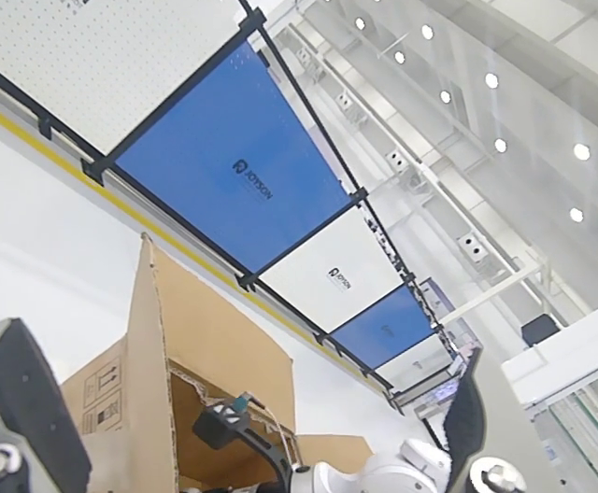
What's the depth to the box @ column 244, row 373 in cm?
=> About 54 centimeters.
Is it the spot at column 590, row 482 or the spot at column 462, row 91 that's farther from the camera?
=> The more distant is the spot at column 462, row 91.
What distance is the spot at column 321, row 191 from the camera at in cm?
=> 315 centimeters, roughly.
Estimate the extra distance from the camera to the spot at column 353, row 153 compared with the spot at column 417, row 348. Answer in cm.
=> It's 180 centimeters farther away.
How far away does the spot at column 530, row 274 sit from the point where this was shot in cm?
=> 654 centimeters or so.
Tell me how far into the scene the spot at column 562, row 202 sits, measured from the camera. Answer in cm.
=> That's 682 centimeters.
Distance from the spot at column 353, row 153 to the box @ column 244, row 373 in cm?
=> About 671 centimeters apart.
